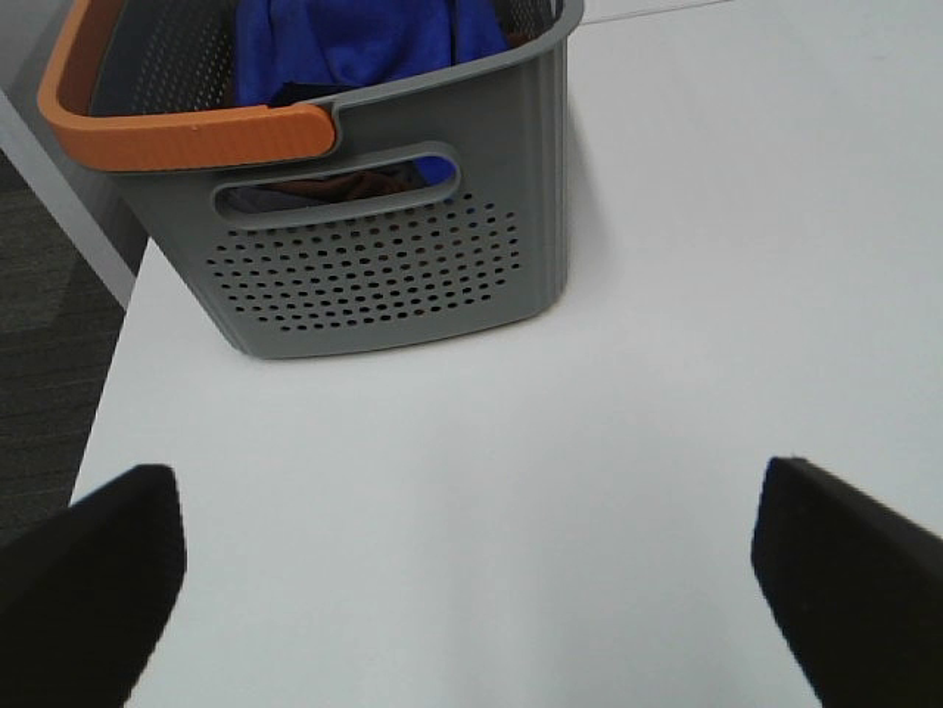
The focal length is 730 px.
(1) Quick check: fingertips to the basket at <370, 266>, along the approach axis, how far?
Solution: About 27.9 cm.
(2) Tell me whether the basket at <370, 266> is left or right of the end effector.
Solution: Left.
